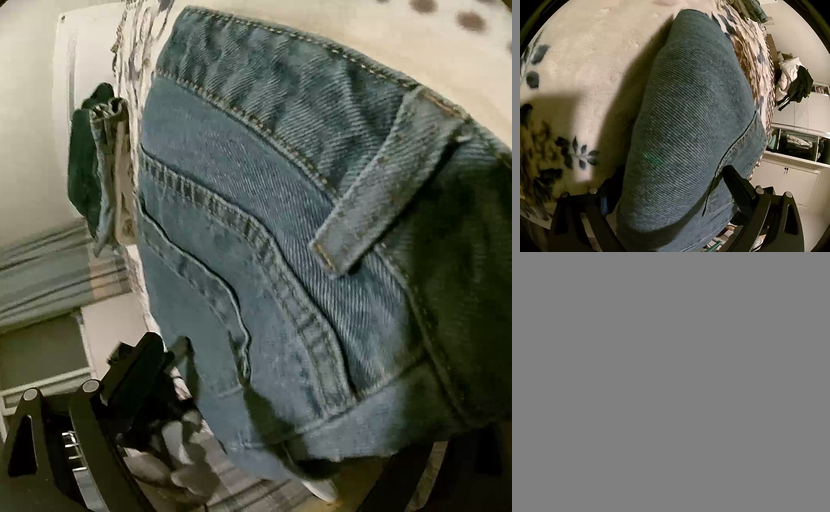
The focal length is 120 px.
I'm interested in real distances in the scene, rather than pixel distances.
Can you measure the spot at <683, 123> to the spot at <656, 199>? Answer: 0.049 metres.
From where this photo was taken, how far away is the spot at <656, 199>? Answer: 0.064 metres.
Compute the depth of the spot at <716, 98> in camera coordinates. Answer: 0.069 metres.
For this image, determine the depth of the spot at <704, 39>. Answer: 0.063 metres.
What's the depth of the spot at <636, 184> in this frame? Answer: 0.064 metres.
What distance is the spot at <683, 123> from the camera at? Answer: 0.063 metres.
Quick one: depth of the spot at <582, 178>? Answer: 0.065 metres.
